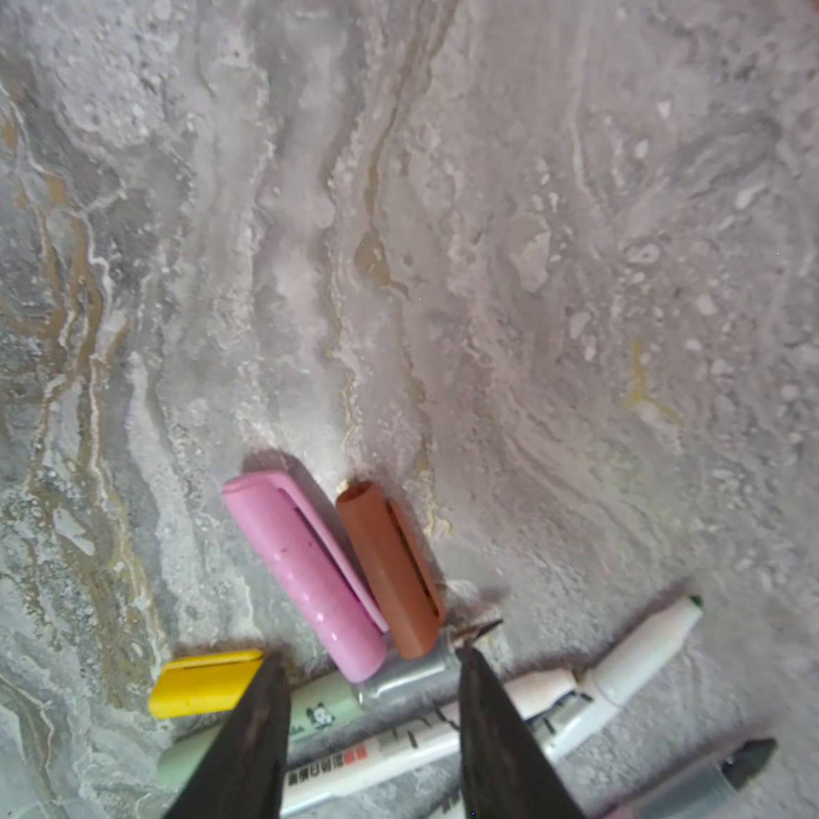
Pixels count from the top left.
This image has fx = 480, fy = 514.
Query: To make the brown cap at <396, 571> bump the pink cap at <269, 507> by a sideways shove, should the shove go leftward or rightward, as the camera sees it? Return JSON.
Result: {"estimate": "leftward"}
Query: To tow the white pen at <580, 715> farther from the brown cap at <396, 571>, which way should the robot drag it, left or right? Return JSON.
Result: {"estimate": "right"}
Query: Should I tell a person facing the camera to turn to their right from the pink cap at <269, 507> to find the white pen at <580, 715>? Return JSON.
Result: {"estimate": "no"}
